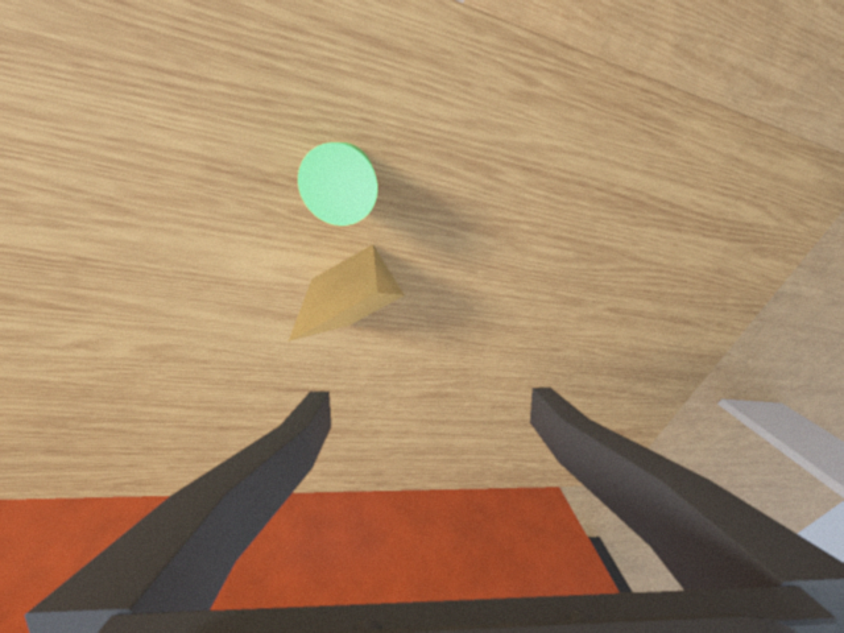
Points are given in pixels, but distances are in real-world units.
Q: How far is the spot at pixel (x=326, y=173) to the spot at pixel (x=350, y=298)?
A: Around 80 mm.
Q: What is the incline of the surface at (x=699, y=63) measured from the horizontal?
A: Around 0 deg.
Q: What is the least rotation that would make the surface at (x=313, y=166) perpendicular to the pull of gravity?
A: Around 0 deg.
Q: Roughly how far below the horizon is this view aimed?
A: Around 59 deg.
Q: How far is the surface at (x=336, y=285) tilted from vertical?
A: Around 0 deg.
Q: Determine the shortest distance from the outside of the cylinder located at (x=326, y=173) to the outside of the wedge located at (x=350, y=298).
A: Around 41 mm.
